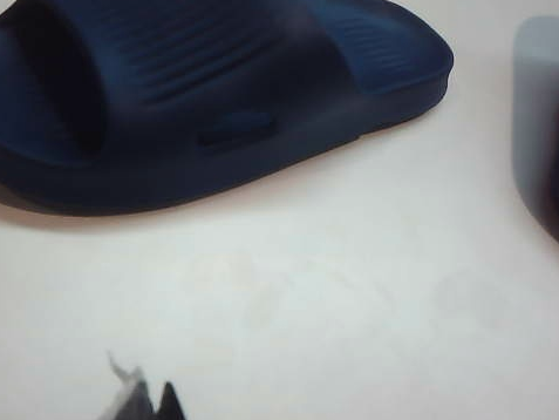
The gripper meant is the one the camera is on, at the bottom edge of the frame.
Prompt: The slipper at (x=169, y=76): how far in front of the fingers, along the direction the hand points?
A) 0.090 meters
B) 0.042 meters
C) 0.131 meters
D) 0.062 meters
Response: C)

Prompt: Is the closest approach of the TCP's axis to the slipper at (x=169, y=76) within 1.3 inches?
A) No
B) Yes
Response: B)

